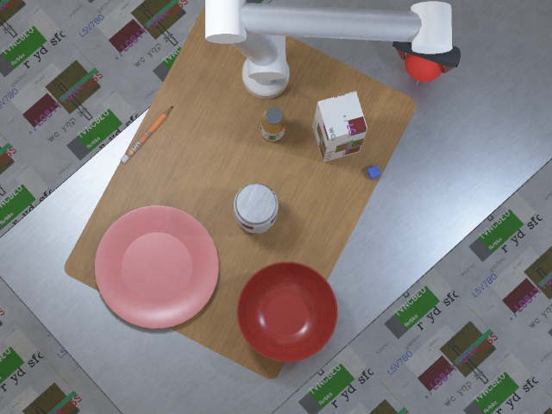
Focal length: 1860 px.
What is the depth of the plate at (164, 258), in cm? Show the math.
True size ≈ 22.6 cm
Edges: (113, 310), (200, 223)
Size in pixels = √((200 - 113)² + (310 - 223)²) = 123 px
Depth = focal length · true size / size in pixels = 1860 · 22.6 / 123 = 341.8 cm
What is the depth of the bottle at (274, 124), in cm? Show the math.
True size ≈ 4.4 cm
Edges: (260, 124), (285, 124)
Size in pixels = 285 - 260 = 25 px
Depth = focal length · true size / size in pixels = 1860 · 4.4 / 25 = 327.4 cm
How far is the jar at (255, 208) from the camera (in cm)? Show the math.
True size ≈ 7.7 cm
Edges: (234, 208), (277, 208)
Size in pixels = 277 - 234 = 43 px
Depth = focal length · true size / size in pixels = 1860 · 7.7 / 43 = 333.1 cm
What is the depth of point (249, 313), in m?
3.404
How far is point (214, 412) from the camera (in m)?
3.397
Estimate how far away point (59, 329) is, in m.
3.415
